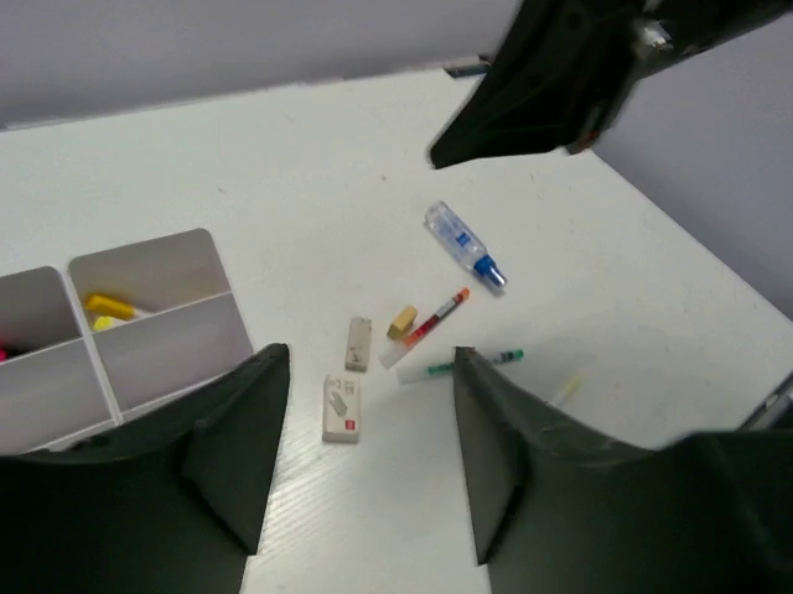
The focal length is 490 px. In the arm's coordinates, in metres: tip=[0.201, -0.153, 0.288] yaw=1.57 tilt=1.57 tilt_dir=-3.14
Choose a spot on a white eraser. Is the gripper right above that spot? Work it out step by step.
White eraser: pixel (342, 390)
Going straight down, the gripper lands at: (285, 553)
Gap right in the picture ~ 0.030 m
Gap up in the picture ~ 0.129 m
Picture right, in the arm's axes = (cos(yaw), sin(yaw)) = (cos(1.57), sin(1.57)) = (0.001, 1.000)
Picture up, in the arm's axes = (-sin(yaw), cos(yaw)) = (-1.000, 0.001)
Move = gap right * picture right + gap up * picture up = 0.030 * (0.001, 1.000) + 0.129 * (-1.000, 0.001) = (-0.129, 0.030) m
Goal = tip + move = (0.201, -0.153) + (-0.129, 0.030) = (0.072, -0.123) m
Length of the move = sqrt((-0.129)**2 + 0.030**2) = 0.132 m
Lined up (within 0.02 m)? 0.132 >= 0.02, so no
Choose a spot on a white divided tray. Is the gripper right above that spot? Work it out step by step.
White divided tray: pixel (164, 353)
Going straight down, the gripper lands at: (285, 553)
Gap right in the picture ~ -0.113 m
Gap up in the picture ~ 0.116 m
Picture right, in the arm's axes = (cos(yaw), sin(yaw)) = (cos(1.57), sin(1.57)) = (0.001, 1.000)
Picture up, in the arm's axes = (-sin(yaw), cos(yaw)) = (-1.000, 0.001)
Move = gap right * picture right + gap up * picture up = -0.113 * (0.001, 1.000) + 0.116 * (-1.000, 0.001) = (-0.116, -0.113) m
Goal = tip + move = (0.201, -0.153) + (-0.116, -0.113) = (0.085, -0.266) m
Length of the move = sqrt((-0.116)**2 + (-0.113)**2) = 0.162 m
Lined up (within 0.02 m)? 0.162 >= 0.02, so no
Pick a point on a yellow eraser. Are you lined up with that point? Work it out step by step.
Yellow eraser: pixel (400, 324)
Going straight down, the gripper lands at: (285, 553)
Gap right in the picture ~ 0.082 m
Gap up in the picture ~ 0.205 m
Picture right, in the arm's axes = (cos(yaw), sin(yaw)) = (cos(1.57), sin(1.57)) = (0.001, 1.000)
Picture up, in the arm's axes = (-sin(yaw), cos(yaw)) = (-1.000, 0.001)
Move = gap right * picture right + gap up * picture up = 0.082 * (0.001, 1.000) + 0.205 * (-1.000, 0.001) = (-0.205, 0.082) m
Goal = tip + move = (0.201, -0.153) + (-0.205, 0.082) = (-0.004, -0.071) m
Length of the move = sqrt((-0.205)**2 + 0.082**2) = 0.221 m
Lined up (within 0.02 m)? 0.221 >= 0.02, so no
